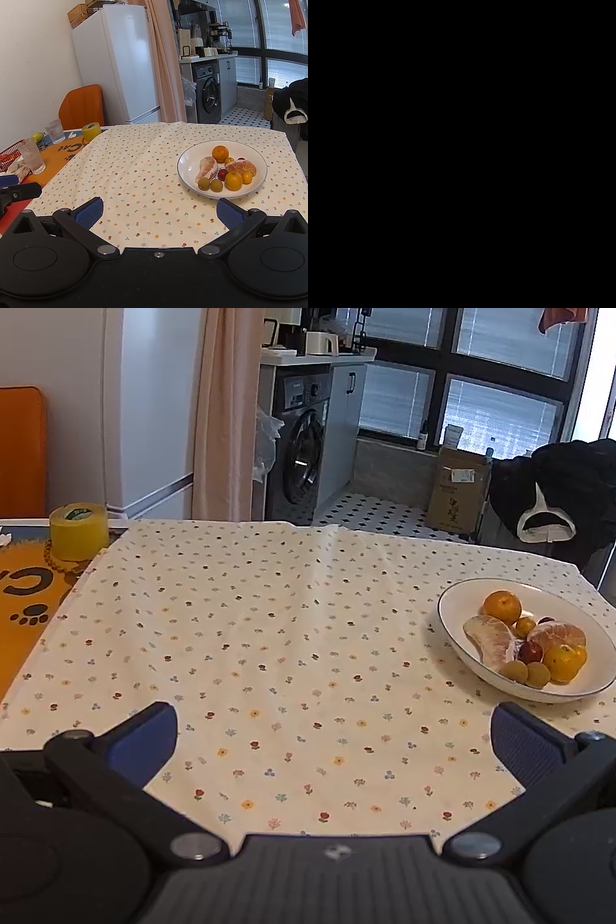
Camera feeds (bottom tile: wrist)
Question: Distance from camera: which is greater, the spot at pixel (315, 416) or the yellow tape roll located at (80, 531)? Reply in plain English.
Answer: The spot at pixel (315, 416) is further.

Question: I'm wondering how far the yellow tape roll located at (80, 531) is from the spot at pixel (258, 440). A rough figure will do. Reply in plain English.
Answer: It's about 117 centimetres.

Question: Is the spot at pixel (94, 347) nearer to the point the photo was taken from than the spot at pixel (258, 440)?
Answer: Yes

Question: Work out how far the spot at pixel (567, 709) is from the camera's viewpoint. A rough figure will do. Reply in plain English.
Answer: Looks like 41 centimetres.

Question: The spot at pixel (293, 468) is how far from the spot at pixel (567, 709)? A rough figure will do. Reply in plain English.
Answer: Somewhere around 176 centimetres.

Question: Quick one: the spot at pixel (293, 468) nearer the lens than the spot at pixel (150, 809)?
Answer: No

